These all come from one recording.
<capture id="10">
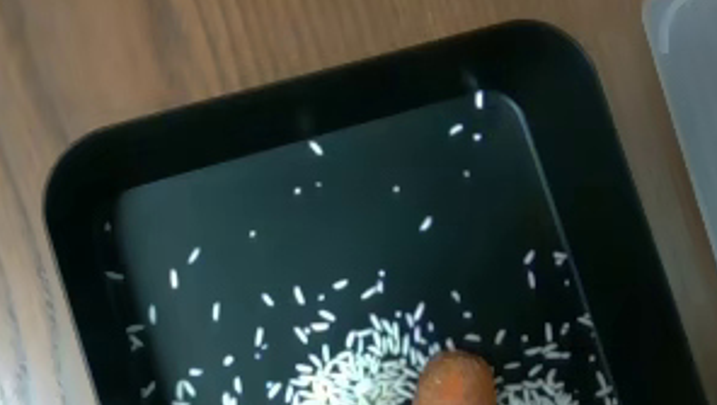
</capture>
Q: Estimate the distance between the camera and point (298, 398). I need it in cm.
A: roughly 27.1 centimetres
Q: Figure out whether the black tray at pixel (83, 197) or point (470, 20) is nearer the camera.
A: the black tray at pixel (83, 197)
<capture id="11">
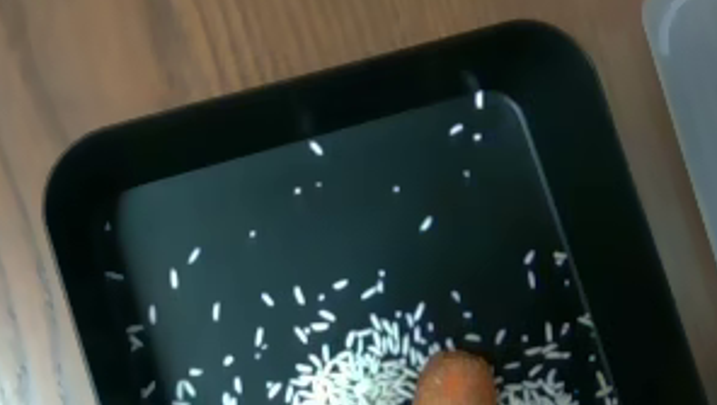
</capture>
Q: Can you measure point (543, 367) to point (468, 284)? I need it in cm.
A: roughly 4.1 centimetres
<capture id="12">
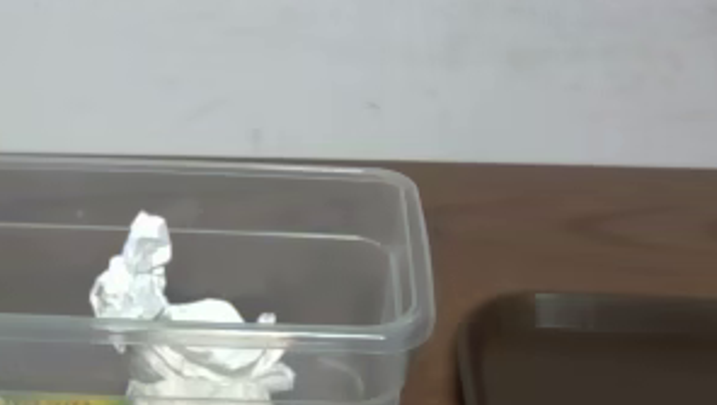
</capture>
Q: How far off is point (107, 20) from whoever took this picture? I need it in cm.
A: roughly 57.7 centimetres
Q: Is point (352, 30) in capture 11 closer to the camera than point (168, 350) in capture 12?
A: nope
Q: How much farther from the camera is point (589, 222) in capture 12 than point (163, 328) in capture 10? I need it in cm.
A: 28.4 centimetres
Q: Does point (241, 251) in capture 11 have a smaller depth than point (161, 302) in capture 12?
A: yep
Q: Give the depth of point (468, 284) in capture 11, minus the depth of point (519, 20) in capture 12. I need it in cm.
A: -29.6 centimetres
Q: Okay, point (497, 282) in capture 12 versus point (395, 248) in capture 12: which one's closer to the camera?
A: point (395, 248) in capture 12
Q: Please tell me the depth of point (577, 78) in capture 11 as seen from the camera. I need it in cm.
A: roughly 27.9 centimetres
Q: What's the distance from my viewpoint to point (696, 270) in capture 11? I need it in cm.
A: roughly 31.3 centimetres
